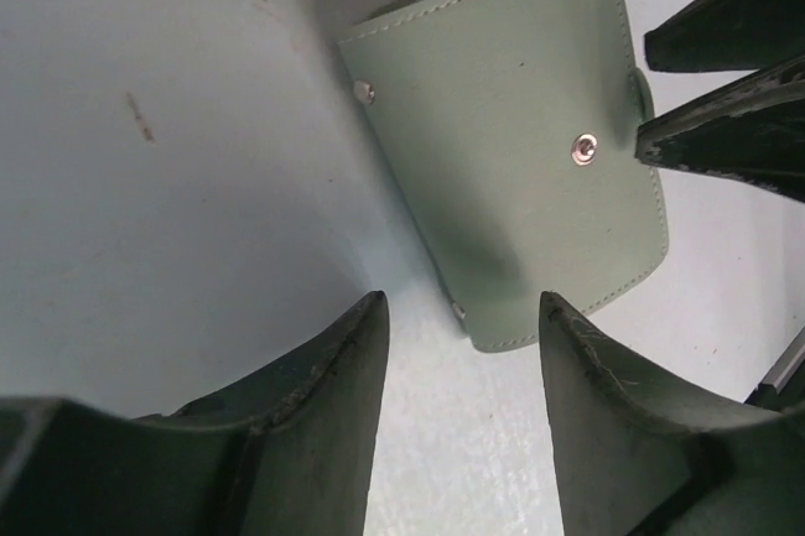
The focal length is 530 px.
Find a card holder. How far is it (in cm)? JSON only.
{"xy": [503, 95], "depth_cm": 14.0}
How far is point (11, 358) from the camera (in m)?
0.10
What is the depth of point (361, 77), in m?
0.13
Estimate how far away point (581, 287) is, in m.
0.17
